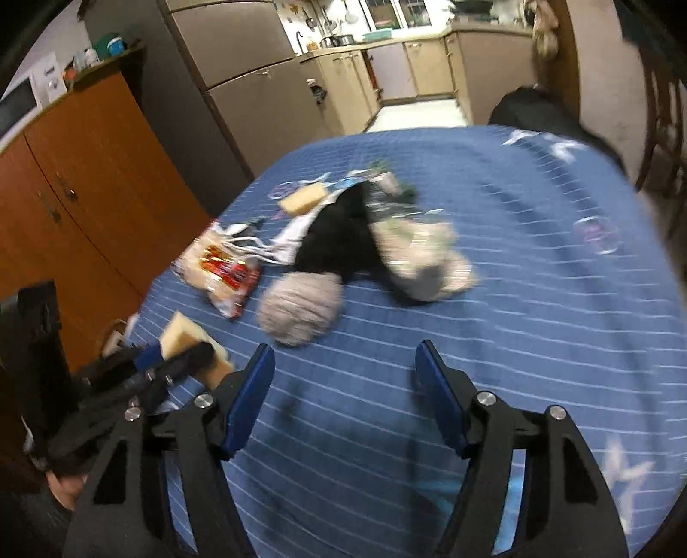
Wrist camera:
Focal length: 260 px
Input: depth of the surface at (276, 301)
Output: 15.4 cm, roughly.
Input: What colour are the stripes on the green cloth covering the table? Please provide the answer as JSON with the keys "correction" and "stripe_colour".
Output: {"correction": "The cloth covering the table is blue, not green.", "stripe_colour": "white"}
Input: I want to know how far the grey woolly ball @ (301, 313) is from the camera.
Output: Its depth is about 15.4 cm.
Input: the grey fridge @ (241, 86) further from lens than the surface at (210, 199)
Output: no
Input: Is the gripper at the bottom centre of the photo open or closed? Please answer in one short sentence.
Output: The gripper is open.
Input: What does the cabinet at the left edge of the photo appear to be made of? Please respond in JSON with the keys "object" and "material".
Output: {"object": "cabinet at the left edge", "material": "wood"}
